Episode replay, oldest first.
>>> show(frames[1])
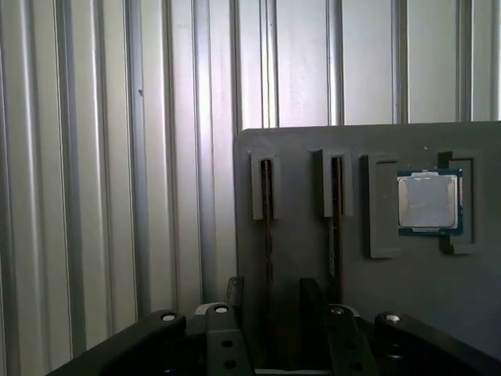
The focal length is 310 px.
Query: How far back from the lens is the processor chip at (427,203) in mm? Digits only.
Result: 171
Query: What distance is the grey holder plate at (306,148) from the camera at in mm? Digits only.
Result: 174
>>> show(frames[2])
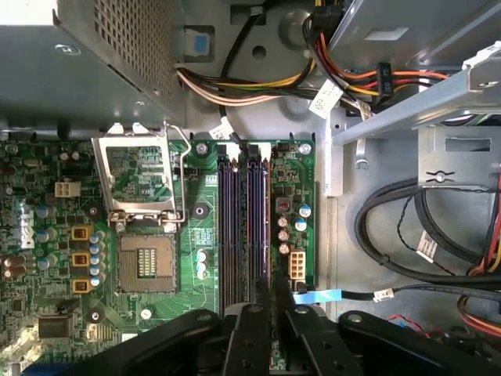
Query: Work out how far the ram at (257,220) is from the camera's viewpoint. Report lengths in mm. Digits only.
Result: 211
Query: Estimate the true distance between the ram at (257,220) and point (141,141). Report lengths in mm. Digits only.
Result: 90
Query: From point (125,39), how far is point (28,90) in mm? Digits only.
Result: 49
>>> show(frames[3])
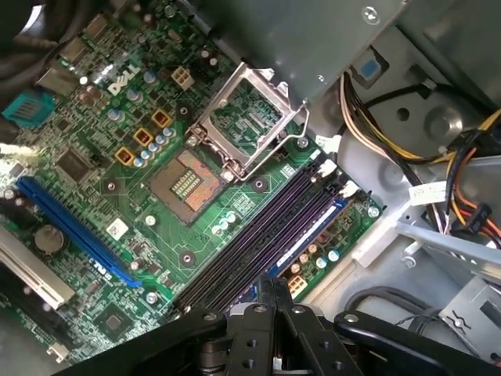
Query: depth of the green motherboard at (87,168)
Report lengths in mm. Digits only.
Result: 218
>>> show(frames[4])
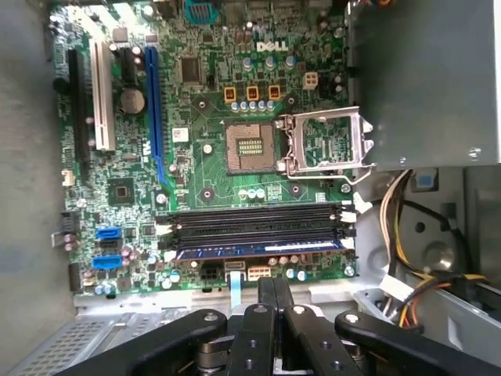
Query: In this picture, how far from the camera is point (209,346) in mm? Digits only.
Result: 102
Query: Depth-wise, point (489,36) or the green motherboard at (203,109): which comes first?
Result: point (489,36)
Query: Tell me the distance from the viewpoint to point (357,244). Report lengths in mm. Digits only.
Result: 279
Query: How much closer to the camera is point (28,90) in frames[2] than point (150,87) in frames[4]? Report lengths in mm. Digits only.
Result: 122
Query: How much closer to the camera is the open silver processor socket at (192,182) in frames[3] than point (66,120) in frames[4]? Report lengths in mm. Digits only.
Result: 34
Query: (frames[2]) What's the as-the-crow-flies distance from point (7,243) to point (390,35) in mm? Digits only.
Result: 278
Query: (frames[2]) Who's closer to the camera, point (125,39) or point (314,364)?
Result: point (314,364)
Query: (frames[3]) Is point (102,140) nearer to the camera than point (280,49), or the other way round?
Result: point (280,49)
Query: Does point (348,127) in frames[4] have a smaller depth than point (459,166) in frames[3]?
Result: Nope.
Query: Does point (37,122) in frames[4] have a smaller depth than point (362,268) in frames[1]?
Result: Nope.
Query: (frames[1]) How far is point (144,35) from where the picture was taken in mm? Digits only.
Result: 179
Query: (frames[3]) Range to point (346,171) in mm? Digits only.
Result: 234
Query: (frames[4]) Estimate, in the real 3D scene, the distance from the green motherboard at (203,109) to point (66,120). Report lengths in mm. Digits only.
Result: 114
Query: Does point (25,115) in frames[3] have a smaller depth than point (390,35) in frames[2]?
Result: Nope.
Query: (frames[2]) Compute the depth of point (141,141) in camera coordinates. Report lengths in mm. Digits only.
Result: 191
